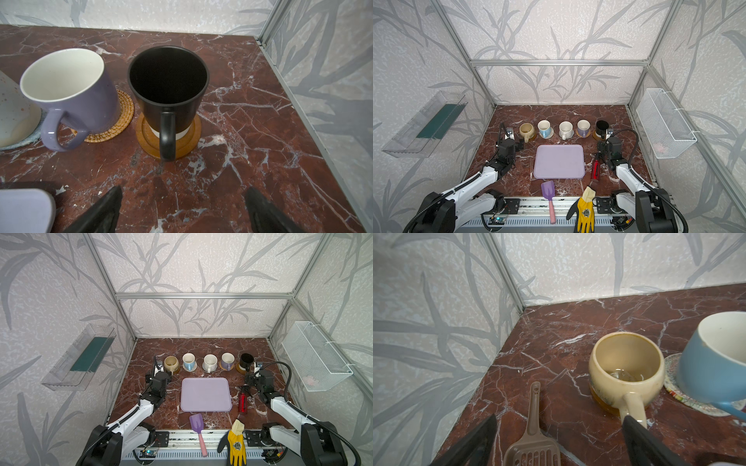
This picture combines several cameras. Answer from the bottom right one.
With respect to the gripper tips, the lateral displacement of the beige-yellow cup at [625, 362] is 0.120m to the right.
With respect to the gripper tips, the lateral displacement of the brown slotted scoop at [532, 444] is 0.040m to the left.
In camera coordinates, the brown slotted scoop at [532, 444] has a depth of 0.206m.
